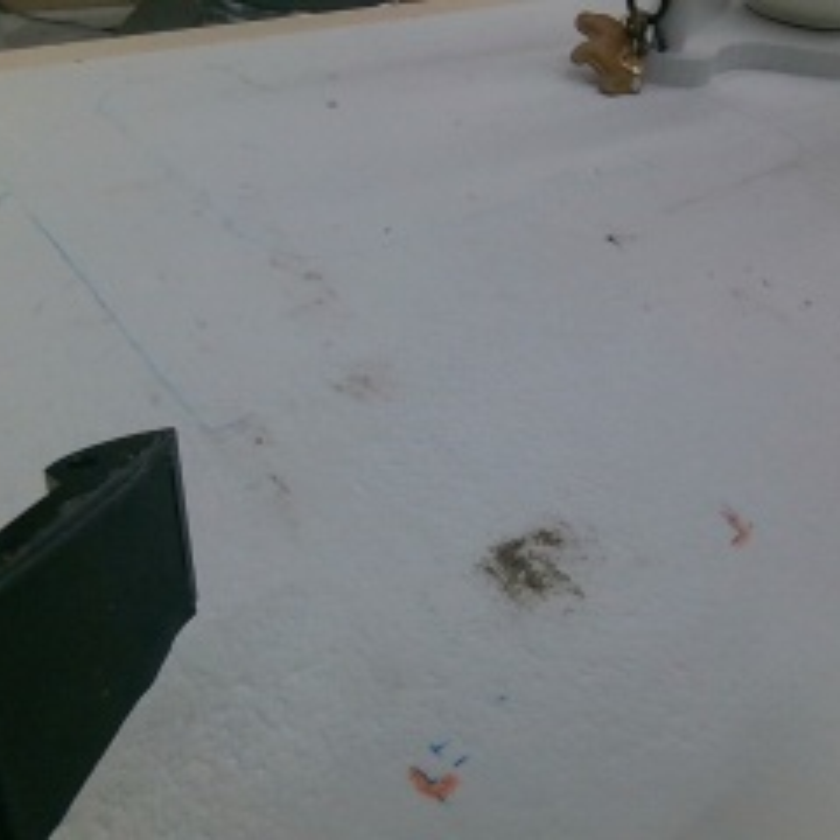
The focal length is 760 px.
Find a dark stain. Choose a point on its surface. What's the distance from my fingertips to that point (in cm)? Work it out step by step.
Where the fingertips would meet: at (541, 470), depth: about 11.4 cm
Dark stain: at (519, 565), depth: about 17.7 cm
Forward = object depth - fingertip depth = 17.7 - 11.4 = 6.3 cm
Right of the fingertips: about 0.0 cm
Down from the fingertips: about 2.6 cm
Straight-line distance = sqrt(forward^2 + right^2 + down^2) = sqrt(6.3^2 + 0.0^2 + 2.6^2) = 6.8 cm
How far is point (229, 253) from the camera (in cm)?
25.6
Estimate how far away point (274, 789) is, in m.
0.135
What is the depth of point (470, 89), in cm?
38.5
